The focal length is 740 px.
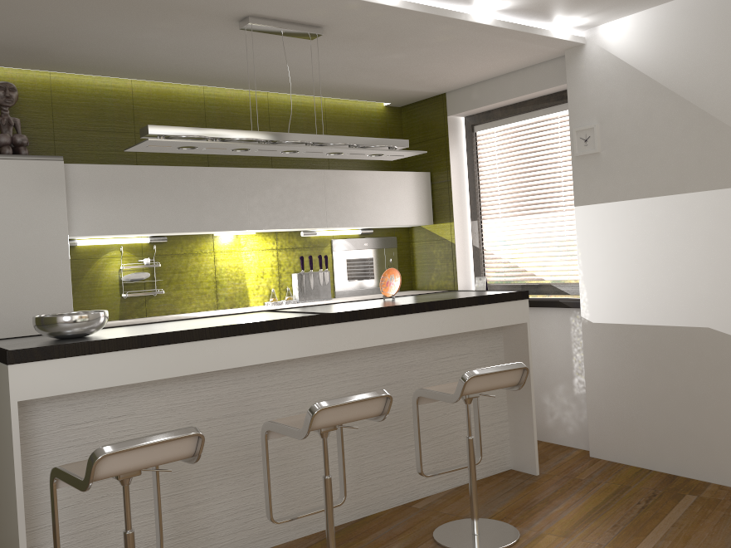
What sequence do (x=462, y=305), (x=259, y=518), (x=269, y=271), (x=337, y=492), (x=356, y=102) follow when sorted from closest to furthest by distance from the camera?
(x=259, y=518), (x=337, y=492), (x=462, y=305), (x=269, y=271), (x=356, y=102)

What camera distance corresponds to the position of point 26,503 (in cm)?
299

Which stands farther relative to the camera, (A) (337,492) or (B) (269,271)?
(B) (269,271)

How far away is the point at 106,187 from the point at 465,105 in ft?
9.12

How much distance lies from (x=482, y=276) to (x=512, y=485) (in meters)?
1.97

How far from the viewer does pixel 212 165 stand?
17.2 ft

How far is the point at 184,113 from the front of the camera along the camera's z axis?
512cm

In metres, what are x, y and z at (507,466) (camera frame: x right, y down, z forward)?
(0.90, 1.21, 4.68)

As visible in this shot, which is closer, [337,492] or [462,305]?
[337,492]

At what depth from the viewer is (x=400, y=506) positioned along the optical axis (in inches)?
163

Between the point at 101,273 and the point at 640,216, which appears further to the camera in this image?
the point at 101,273

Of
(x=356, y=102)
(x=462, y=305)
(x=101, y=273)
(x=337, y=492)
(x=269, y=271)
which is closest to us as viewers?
(x=337, y=492)

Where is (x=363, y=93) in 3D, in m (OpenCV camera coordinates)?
(-0.01, -1.40, 5.68)

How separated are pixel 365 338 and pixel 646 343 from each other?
1.85 meters

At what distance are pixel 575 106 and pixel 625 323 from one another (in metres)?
1.42

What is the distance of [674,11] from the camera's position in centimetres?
419

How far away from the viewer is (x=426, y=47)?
14.8 ft

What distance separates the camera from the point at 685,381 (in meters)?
4.30

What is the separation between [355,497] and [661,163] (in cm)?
259

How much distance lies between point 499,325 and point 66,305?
2504 millimetres

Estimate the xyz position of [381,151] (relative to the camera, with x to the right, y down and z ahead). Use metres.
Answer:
(0.09, -0.69, 4.12)

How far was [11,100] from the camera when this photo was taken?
4.26 meters

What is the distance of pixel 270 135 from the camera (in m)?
3.78
